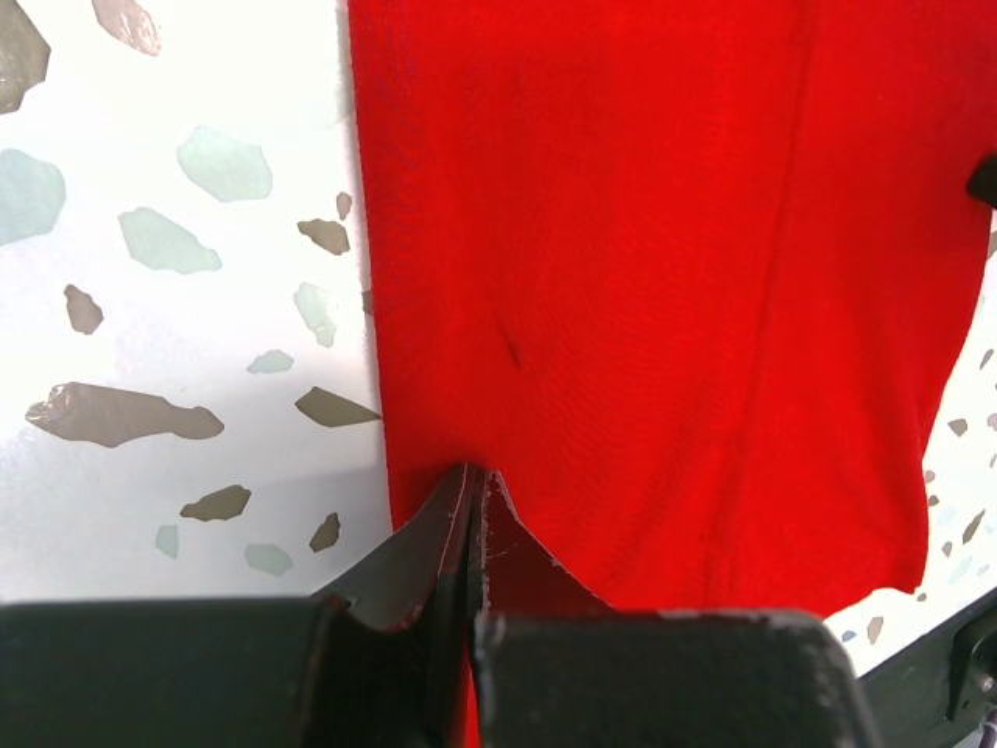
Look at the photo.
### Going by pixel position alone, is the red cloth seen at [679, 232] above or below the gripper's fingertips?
Above.

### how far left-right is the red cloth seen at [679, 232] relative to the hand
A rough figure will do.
0.05 meters right.

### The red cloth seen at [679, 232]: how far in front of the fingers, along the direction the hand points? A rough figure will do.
0.05 meters.

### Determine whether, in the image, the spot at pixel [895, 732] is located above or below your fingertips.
Below.

